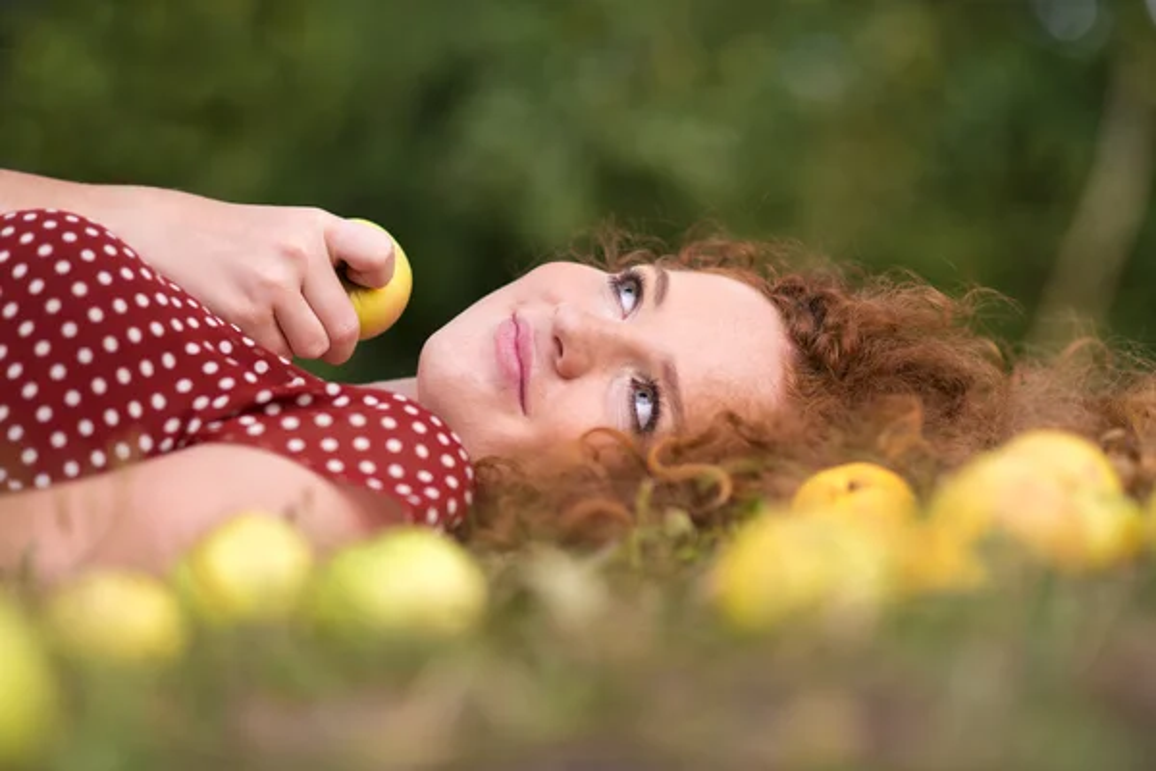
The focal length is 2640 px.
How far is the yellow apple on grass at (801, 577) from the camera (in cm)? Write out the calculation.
Endpoints: (709, 584), (892, 552)
True span: about 8.3 cm
Apparent span = sqrt((892 - 709)^2 + (584 - 552)^2) = 186 px
Distance = focal length * true span / apparent span = 2640 * 8.3 / 186 = 117.8 cm
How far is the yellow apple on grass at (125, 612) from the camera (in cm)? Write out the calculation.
Endpoints: (46, 618), (185, 618)
True span: about 6.2 cm
Apparent span = 185 - 46 = 139 px
Distance = focal length * true span / apparent span = 2640 * 6.2 / 139 = 117.8 cm
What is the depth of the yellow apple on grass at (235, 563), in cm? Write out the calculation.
Endpoints: (174, 569), (313, 569)
True span: about 6.4 cm
Apparent span = 313 - 174 = 139 px
Distance = focal length * true span / apparent span = 2640 * 6.4 / 139 = 121.6 cm
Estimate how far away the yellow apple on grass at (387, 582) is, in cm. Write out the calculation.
Endpoints: (312, 583), (487, 583)
True span: about 7.8 cm
Apparent span = 487 - 312 = 175 px
Distance = focal length * true span / apparent span = 2640 * 7.8 / 175 = 117.7 cm
